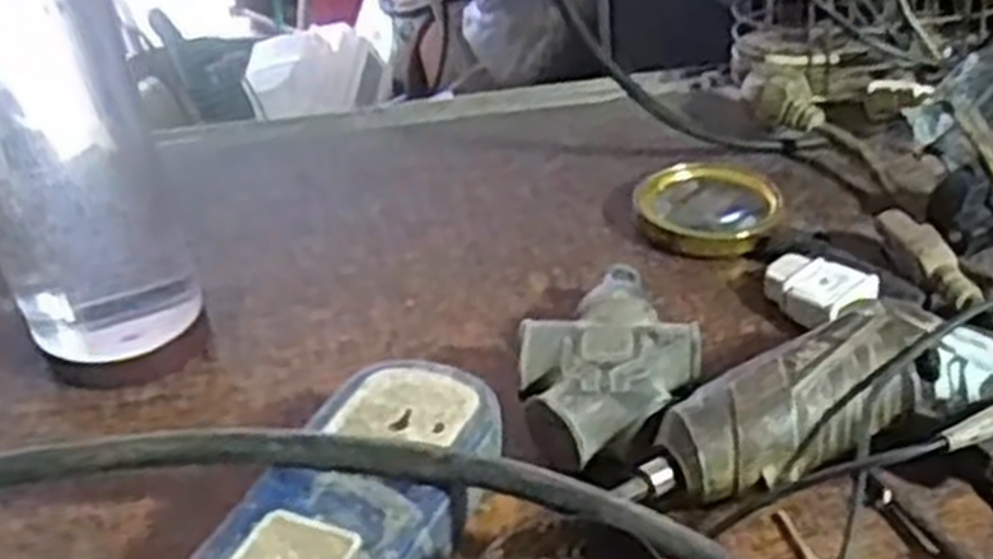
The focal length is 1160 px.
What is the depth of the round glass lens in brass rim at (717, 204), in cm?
54.4
